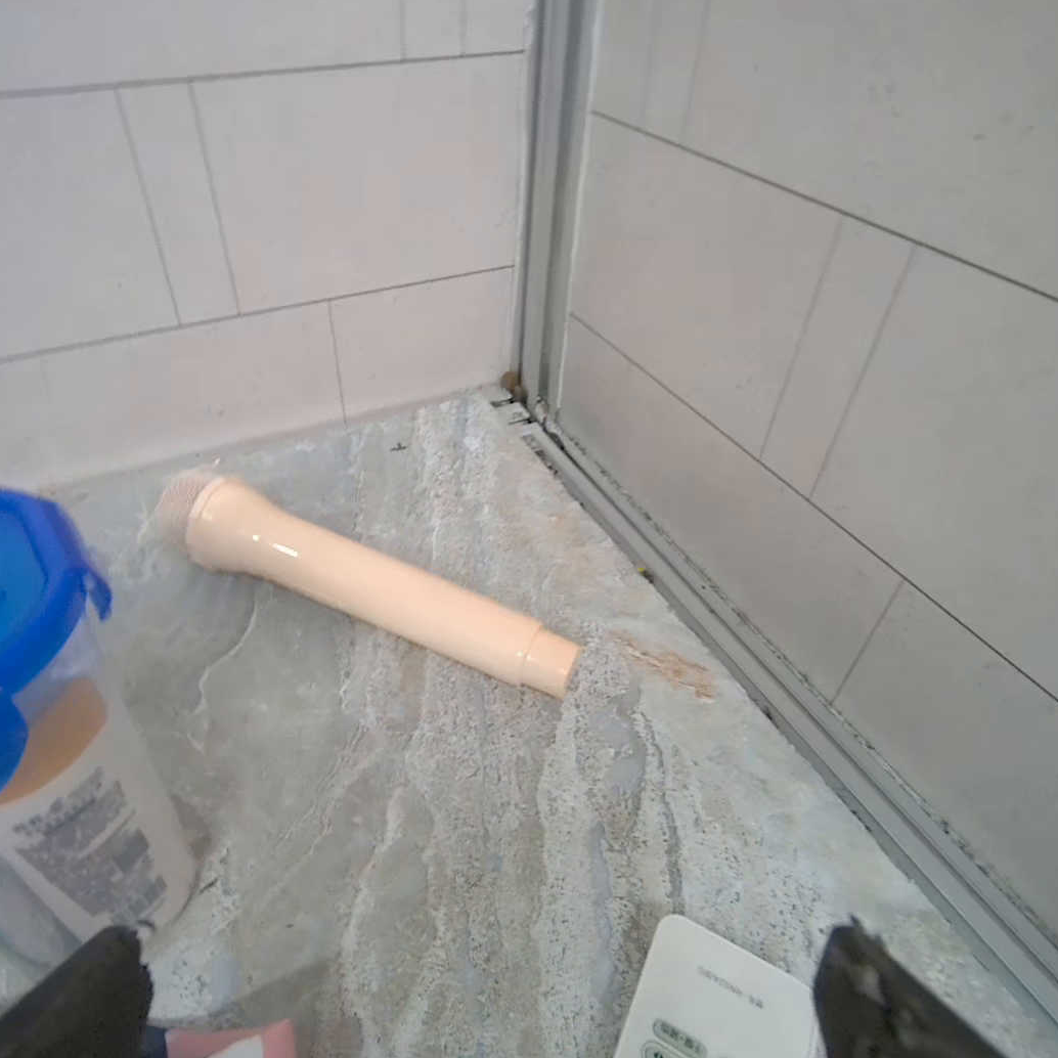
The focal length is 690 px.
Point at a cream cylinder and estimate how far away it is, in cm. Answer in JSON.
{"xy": [377, 594], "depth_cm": 34.1}
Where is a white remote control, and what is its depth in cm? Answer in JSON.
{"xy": [707, 1041], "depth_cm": 22.0}
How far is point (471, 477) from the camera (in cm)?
44.9
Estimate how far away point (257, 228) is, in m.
0.43
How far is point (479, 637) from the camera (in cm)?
32.4
